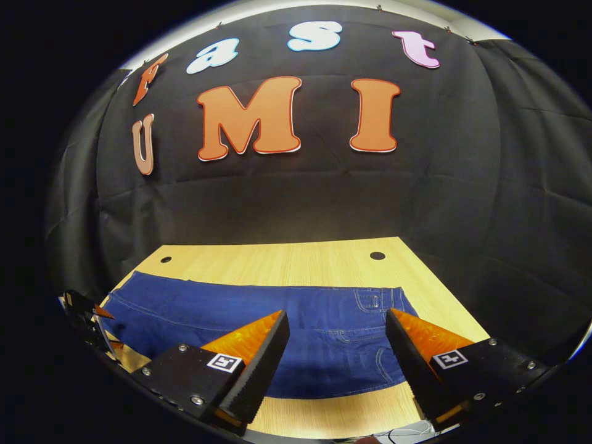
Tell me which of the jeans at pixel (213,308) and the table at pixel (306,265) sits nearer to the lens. The jeans is closest.
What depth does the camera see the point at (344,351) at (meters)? Its depth is about 0.234 meters.
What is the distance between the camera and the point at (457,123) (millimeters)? About 418 millimeters.
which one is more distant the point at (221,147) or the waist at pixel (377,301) I think the point at (221,147).
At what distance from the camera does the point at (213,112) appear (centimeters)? The camera is 48.7 centimeters from the point at (213,112).
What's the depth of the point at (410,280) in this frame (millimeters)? Depth: 381 millimeters.
